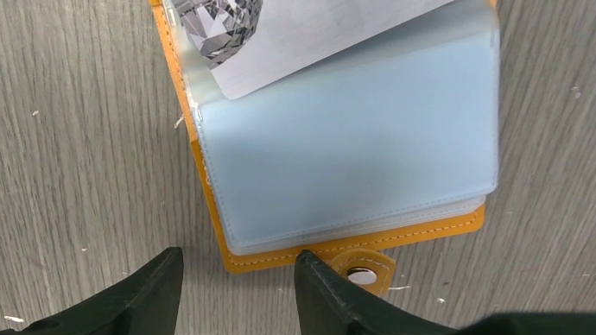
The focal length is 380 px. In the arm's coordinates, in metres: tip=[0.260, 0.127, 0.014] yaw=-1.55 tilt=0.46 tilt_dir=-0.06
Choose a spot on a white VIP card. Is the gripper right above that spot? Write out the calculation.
White VIP card: at (259, 38)
Going straight down, the gripper lands at: (235, 257)
Error right in the picture ≈ 0.007 m
Error up in the picture ≈ 0.080 m
Picture right, in the arm's axes = (cos(yaw), sin(yaw)) = (cos(-1.55), sin(-1.55)) = (0.021, -1.000)
Picture up, in the arm's axes = (-sin(yaw), cos(yaw)) = (1.000, 0.021)
Move = error right · picture right + error up · picture up = 0.007 · (0.021, -1.000) + 0.080 · (1.000, 0.021) = (0.080, -0.005) m
Goal = tip + move = (0.260, 0.127) + (0.080, -0.005) = (0.340, 0.122) m
Distance to move = √(0.080² + (-0.005)²) = 0.080 m
Lined up (within 0.02 m)? 0.080 ≥ 0.02, so no
